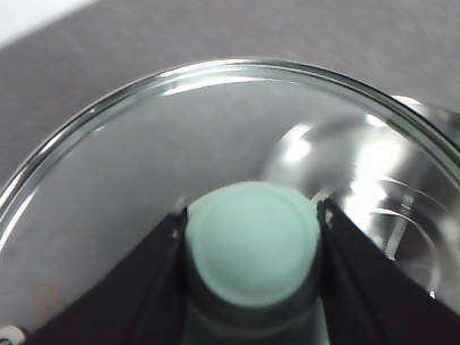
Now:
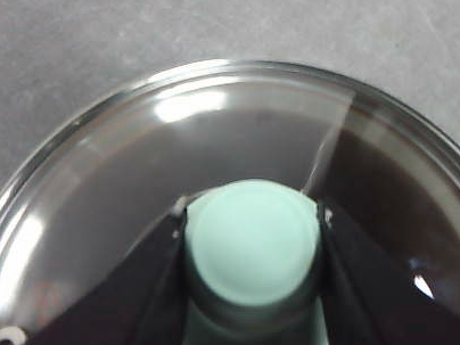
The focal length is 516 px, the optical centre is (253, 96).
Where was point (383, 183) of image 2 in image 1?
moved
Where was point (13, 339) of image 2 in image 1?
moved
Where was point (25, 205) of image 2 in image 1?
moved
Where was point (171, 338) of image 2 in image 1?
on the gripper
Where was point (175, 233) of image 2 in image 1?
on the gripper
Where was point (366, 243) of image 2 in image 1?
on the gripper
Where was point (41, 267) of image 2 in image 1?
moved
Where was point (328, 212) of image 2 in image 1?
on the gripper
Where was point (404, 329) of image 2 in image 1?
on the gripper
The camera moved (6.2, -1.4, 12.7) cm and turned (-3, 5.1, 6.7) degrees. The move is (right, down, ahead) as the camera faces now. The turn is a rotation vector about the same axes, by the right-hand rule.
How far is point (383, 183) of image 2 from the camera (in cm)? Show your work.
In image 1: it moved, so can't triangulate
Estimated depth ≈ 16.6 cm
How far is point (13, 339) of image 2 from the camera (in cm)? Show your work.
In image 1: it moved, so can't triangulate
Estimated depth ≈ 13.7 cm
